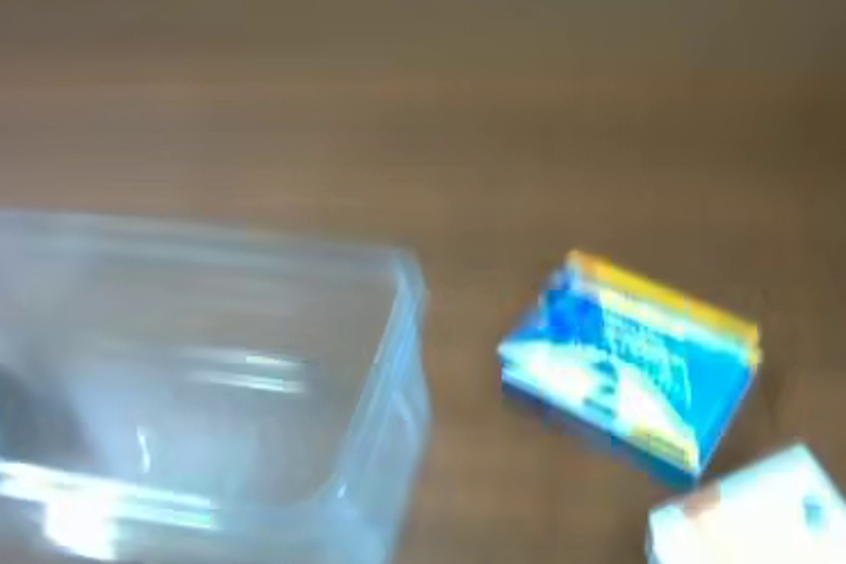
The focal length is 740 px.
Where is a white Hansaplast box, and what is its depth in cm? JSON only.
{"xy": [769, 560], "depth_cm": 30.0}
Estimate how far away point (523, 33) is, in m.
0.57
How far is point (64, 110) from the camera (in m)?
0.58
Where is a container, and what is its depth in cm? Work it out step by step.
Position in the image: (197, 441)
Edge pixels: (91, 558), (131, 220)
Size in pixels = √((131 - 91)² + (558 - 220)²) = 340 px
Actual size ≈ 16.6 cm
Depth = focal length · actual size / size in pixels = 740 · 16.6 / 340 = 36.1 cm
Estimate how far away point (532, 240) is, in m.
0.47
